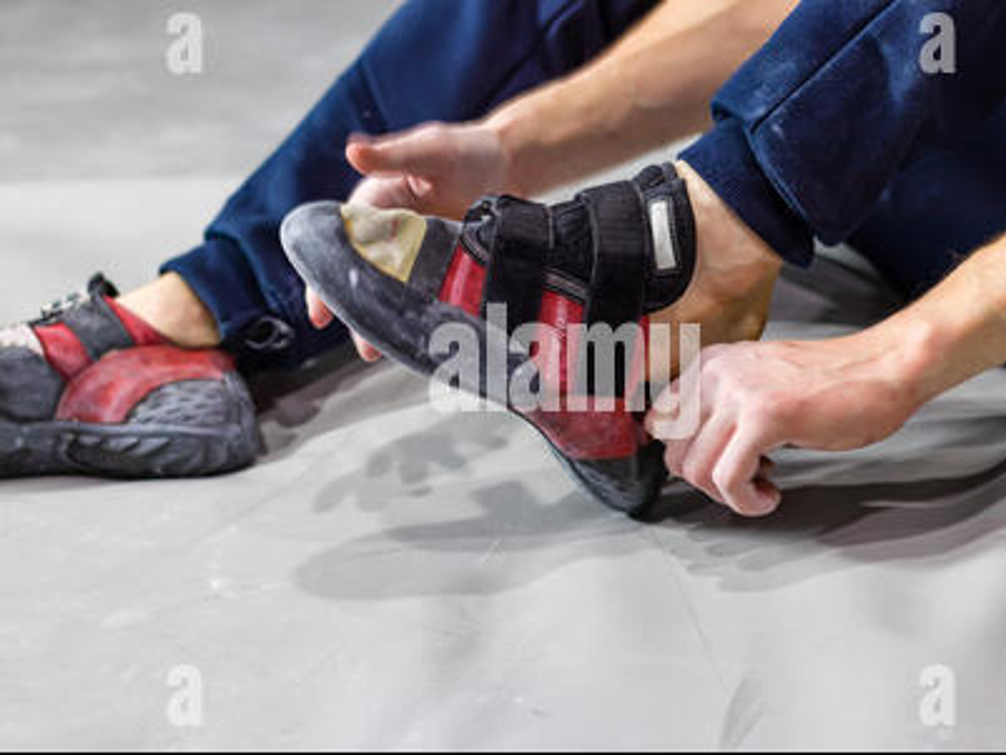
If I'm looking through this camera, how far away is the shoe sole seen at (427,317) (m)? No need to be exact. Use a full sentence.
The depth of the shoe sole seen at (427,317) is 1.07 m.
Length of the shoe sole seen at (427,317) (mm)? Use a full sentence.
Physically, the shoe sole seen at (427,317) is about 261 mm in length.
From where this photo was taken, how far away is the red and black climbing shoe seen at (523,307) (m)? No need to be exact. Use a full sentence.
The camera sees the red and black climbing shoe seen at (523,307) at a depth of 1.09 m.
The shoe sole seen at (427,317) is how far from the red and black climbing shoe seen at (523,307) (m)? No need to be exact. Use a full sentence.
The red and black climbing shoe seen at (523,307) and the shoe sole seen at (427,317) are 0.06 m apart.
